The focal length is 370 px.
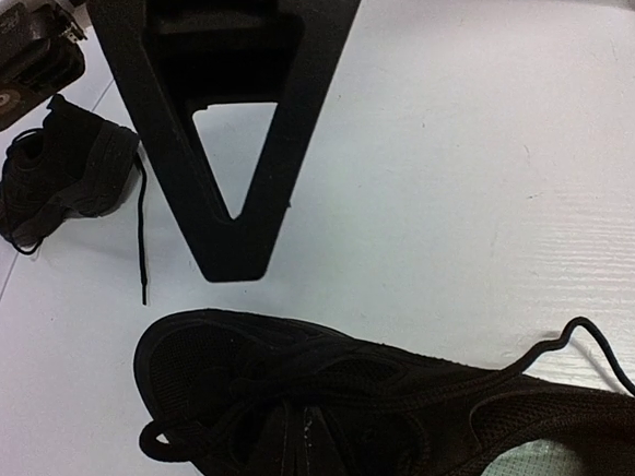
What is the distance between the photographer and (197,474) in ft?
0.63

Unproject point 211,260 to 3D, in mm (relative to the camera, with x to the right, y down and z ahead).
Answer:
(-27, 6, 94)

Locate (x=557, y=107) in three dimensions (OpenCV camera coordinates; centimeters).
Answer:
(17.0, -9.0, 21.3)

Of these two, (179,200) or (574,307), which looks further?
(574,307)

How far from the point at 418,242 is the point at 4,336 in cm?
47.2

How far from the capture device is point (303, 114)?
8.7 centimetres

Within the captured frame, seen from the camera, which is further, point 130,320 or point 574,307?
point 130,320

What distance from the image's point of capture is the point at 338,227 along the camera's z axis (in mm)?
236

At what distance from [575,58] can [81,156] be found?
43.4cm

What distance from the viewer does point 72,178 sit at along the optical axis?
29.6cm

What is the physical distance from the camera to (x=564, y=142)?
0.20 m

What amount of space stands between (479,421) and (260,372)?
82 mm

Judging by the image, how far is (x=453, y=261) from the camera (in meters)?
0.20

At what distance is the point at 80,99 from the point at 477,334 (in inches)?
24.78

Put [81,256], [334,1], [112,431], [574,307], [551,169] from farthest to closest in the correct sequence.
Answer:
[81,256], [112,431], [551,169], [574,307], [334,1]

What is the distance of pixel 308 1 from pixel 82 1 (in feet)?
0.29

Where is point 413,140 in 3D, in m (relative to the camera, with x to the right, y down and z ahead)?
(0.066, -0.067, 0.244)

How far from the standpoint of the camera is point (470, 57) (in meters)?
0.26

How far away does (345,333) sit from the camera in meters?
0.20

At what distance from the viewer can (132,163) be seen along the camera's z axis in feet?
1.08

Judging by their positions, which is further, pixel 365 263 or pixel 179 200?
pixel 365 263

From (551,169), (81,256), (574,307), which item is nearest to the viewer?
(574,307)

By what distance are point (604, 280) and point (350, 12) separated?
0.19m
